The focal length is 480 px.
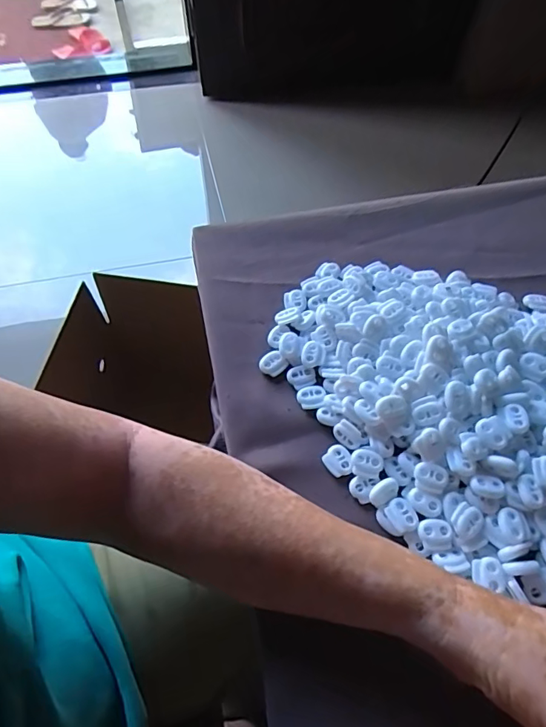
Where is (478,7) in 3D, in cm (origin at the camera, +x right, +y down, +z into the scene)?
(58.3, -101.0, 135.3)

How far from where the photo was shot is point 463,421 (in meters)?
0.33

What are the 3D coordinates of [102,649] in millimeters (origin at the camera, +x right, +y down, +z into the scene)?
(-123, 207, 344)

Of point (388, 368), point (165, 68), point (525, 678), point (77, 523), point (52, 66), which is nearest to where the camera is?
point (525, 678)

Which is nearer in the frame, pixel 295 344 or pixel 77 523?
pixel 77 523

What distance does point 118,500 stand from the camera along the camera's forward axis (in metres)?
0.27

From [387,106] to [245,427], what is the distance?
166.2cm

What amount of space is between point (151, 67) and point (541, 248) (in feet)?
5.58

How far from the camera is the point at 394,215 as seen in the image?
46.0 cm

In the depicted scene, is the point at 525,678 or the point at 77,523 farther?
the point at 77,523

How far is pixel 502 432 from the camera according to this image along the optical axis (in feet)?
1.04

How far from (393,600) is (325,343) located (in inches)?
7.53

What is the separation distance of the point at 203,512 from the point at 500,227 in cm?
38.7

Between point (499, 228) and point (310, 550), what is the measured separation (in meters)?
0.36

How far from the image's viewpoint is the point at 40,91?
5.308 feet

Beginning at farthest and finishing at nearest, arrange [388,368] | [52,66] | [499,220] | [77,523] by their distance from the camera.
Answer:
[52,66]
[499,220]
[388,368]
[77,523]

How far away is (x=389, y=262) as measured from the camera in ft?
1.43

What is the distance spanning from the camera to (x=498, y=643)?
224 millimetres

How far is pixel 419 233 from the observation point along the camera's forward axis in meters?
0.45

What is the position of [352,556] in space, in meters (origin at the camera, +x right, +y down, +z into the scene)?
(0.042, 0.103, 0.255)

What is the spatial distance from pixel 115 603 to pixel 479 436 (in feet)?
0.99

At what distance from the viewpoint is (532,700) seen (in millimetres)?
213

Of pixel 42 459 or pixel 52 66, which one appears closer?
pixel 42 459
